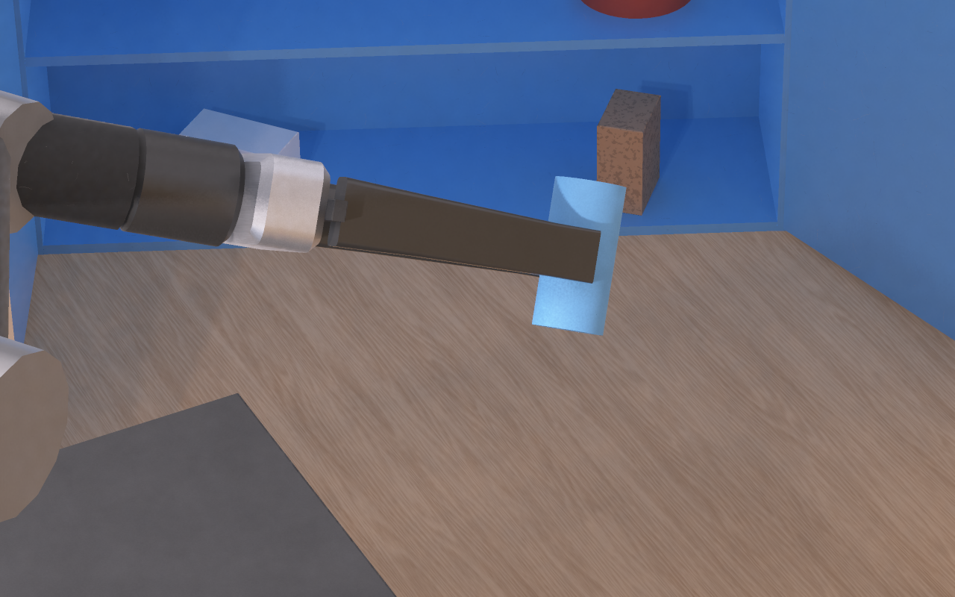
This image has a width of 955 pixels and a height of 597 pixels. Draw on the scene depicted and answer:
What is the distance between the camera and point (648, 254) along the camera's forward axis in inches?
130.09

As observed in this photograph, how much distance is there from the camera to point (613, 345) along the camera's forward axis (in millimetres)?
3198

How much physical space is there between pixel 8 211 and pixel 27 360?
26.7 centimetres

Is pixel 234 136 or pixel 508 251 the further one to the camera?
pixel 234 136

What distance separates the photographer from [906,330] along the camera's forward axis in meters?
3.210

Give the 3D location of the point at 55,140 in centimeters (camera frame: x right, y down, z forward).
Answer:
(-17.0, -6.4, 153.5)

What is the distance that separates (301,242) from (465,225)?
73mm

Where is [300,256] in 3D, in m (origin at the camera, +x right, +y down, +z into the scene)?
(-0.154, -0.037, 3.310)

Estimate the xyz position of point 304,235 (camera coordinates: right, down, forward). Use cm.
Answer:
(-7.0, -2.6, 154.3)

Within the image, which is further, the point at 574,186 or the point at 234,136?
the point at 234,136

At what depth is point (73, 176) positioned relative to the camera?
60.45 inches

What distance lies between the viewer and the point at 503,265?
1585mm

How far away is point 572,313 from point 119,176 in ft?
0.675

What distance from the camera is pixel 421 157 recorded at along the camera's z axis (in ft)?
11.207

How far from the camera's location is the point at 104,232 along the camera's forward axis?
3327 millimetres

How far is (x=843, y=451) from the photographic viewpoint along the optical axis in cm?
307.7

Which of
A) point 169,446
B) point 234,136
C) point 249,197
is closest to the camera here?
point 249,197

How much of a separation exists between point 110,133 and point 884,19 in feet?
5.364

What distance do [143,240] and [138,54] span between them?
0.192m

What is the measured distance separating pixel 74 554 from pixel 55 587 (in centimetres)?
2.7

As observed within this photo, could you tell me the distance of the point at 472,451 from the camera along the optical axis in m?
3.083

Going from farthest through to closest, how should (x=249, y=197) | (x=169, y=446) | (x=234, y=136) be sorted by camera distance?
(x=234, y=136) > (x=169, y=446) > (x=249, y=197)

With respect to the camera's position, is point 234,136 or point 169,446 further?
point 234,136
